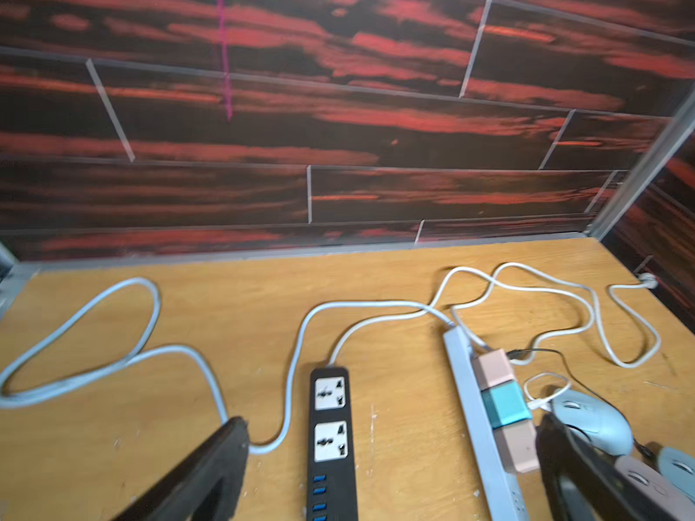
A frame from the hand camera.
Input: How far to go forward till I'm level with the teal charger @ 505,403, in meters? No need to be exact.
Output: About 0.17 meters, forward only.
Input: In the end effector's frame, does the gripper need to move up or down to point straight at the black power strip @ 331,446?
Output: Move down.
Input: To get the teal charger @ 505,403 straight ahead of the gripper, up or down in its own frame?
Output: To aim directly at the teal charger @ 505,403, the end effector must shift, in its own frame, down.
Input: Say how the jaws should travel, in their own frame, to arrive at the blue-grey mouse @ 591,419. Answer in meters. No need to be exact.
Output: It's 0.26 meters to the right, 0.25 meters down and 0.19 meters forward.
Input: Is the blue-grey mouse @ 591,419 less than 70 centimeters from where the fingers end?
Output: yes
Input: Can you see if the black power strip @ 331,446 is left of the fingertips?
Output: yes
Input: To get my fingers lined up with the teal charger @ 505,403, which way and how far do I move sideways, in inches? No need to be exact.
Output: 5 inches to the right.
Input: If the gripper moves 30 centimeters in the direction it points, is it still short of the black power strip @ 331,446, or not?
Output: no
